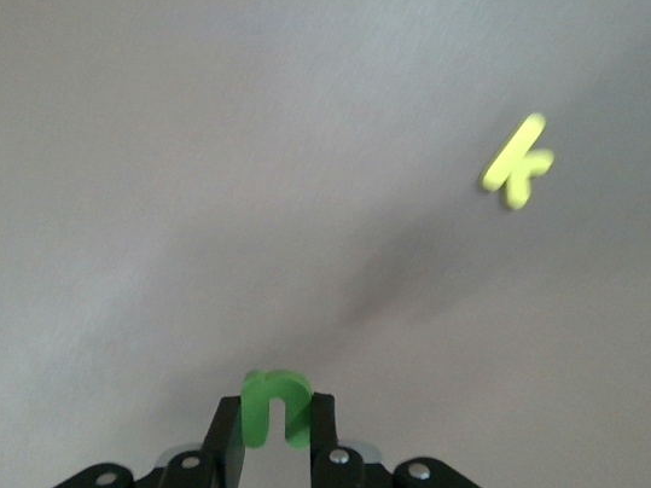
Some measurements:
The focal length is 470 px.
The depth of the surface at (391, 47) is 20.4 centimeters.
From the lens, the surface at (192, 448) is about 12.4 centimeters away.
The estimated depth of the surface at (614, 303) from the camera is 21.9 centimeters.
